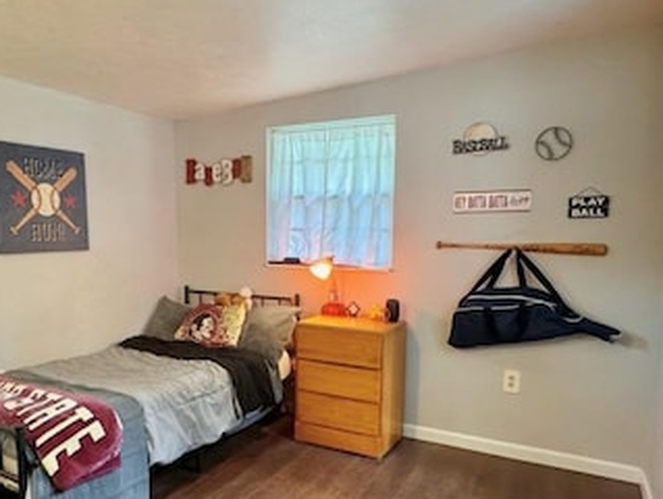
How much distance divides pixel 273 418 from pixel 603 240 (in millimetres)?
2191

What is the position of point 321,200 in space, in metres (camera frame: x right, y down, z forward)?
(-0.10, -0.28, 3.47)

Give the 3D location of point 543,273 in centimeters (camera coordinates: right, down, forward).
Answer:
(108, 15, 295)

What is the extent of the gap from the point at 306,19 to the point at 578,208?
163 centimetres

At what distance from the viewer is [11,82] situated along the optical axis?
2.79 meters

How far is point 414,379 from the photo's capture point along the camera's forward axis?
10.6 ft

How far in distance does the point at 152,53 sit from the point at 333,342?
5.69ft

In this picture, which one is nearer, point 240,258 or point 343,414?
point 343,414

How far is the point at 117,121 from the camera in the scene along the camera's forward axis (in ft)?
11.4

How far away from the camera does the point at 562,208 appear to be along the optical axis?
2924mm

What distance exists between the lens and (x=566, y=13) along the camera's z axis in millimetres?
2550

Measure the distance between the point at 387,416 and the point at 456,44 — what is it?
195 cm

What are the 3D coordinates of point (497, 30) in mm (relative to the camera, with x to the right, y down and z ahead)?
(723, -967, 2668)

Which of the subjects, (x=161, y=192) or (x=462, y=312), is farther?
(x=161, y=192)

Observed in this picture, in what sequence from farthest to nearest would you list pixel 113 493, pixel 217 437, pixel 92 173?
pixel 92 173 > pixel 217 437 > pixel 113 493

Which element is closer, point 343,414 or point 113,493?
point 113,493

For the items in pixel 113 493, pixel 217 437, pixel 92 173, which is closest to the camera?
pixel 113 493

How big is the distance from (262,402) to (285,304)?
2.56 ft

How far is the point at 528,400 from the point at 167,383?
1938mm

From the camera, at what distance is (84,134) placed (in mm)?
3218

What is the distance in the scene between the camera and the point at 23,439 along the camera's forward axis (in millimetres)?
1795

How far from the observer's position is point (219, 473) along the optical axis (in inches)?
105

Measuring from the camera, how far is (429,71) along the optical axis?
10.5ft
